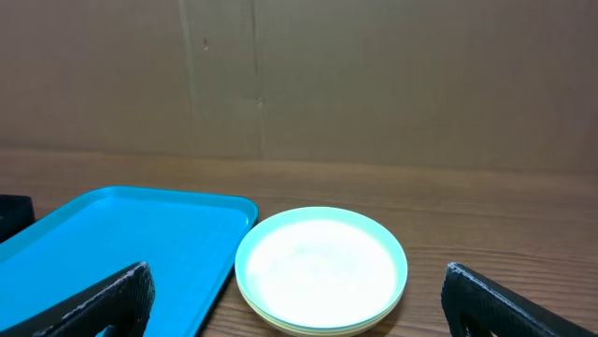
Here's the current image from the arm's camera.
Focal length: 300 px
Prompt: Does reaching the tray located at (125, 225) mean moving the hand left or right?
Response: From what I can see, left.

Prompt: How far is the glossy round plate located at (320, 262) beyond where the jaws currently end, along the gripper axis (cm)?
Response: 20.1 cm from the fingertips.

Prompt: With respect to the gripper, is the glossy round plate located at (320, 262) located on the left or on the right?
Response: Looks like right.

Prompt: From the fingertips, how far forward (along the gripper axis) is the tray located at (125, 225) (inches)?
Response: About 11.4 in, forward only.

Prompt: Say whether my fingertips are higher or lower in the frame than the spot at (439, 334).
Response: The fingertips are higher in the frame.

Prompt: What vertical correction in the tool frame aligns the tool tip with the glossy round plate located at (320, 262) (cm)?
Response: It's 17.3 cm down in the gripper's frame.

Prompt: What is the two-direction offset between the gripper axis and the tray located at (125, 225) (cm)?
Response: Shift 24.9 cm left and 18.6 cm down.

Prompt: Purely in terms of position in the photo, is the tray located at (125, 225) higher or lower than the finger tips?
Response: In the photo, the tray located at (125, 225) appears higher than the finger tips.

